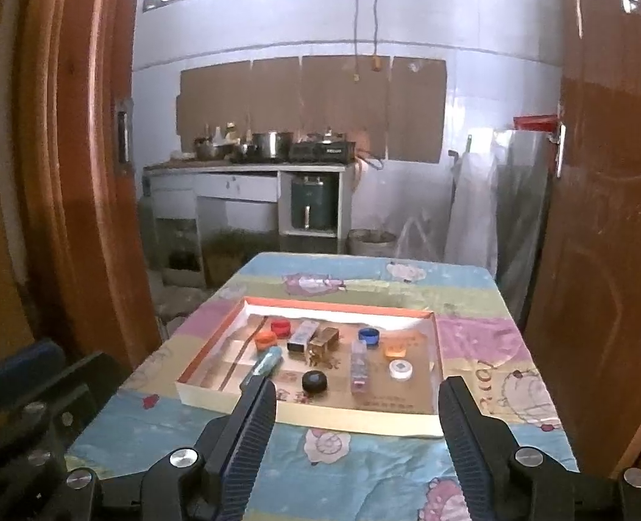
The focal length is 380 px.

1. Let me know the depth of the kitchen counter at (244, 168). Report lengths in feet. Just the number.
6.2
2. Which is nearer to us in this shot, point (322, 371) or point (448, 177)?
point (322, 371)
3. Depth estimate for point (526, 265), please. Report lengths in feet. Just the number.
4.8
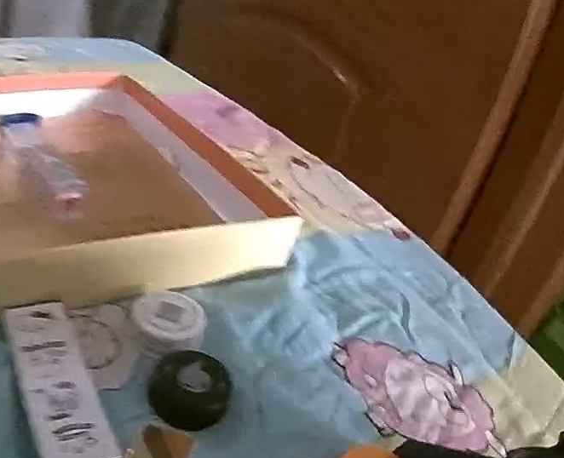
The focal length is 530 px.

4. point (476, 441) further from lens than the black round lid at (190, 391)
yep
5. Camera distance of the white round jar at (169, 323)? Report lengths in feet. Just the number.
0.6
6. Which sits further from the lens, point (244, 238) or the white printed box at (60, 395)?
point (244, 238)
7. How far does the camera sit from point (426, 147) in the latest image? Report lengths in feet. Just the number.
2.2
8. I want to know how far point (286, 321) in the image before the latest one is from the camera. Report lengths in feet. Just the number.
1.8
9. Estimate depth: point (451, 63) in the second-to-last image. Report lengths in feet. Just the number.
6.5
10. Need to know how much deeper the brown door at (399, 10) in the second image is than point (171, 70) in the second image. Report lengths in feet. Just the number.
0.3
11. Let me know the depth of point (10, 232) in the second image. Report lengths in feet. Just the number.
0.8
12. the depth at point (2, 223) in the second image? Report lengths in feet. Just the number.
0.8
